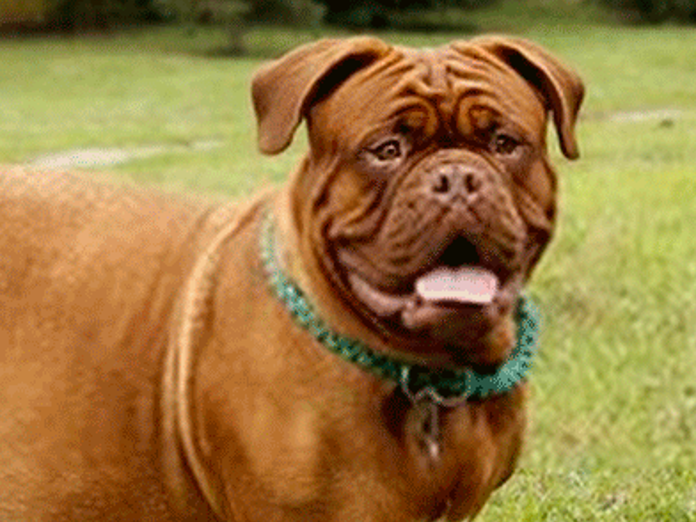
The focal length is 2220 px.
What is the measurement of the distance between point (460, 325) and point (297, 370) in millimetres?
341

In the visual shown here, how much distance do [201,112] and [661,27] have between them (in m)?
15.8

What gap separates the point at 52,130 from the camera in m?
24.8

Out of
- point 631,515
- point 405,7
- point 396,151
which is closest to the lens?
point 396,151

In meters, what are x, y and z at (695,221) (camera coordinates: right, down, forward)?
(1.93, -0.22, 12.46)

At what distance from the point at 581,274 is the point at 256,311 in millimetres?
6781

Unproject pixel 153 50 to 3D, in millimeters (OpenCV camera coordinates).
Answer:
(-3564, -3858, 40533)

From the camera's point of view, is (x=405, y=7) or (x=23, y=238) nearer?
(x=23, y=238)

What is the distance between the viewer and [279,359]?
4186 millimetres

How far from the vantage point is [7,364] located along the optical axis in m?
4.47

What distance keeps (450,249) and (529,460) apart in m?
3.95

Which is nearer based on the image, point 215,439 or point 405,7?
point 215,439

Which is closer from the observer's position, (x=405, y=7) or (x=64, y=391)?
(x=64, y=391)

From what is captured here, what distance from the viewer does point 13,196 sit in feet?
15.3

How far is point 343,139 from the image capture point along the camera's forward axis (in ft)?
13.4

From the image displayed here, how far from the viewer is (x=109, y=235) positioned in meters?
4.60

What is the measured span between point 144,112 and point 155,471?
23.6 m

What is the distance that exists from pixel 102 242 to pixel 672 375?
4.70 meters

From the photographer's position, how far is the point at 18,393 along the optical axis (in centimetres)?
446

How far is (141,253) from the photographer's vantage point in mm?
4567

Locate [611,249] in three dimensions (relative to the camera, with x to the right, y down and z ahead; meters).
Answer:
(1.35, -0.06, 11.48)

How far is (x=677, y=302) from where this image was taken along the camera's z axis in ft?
33.7

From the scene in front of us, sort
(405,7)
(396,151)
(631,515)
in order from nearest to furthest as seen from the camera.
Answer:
(396,151) → (631,515) → (405,7)
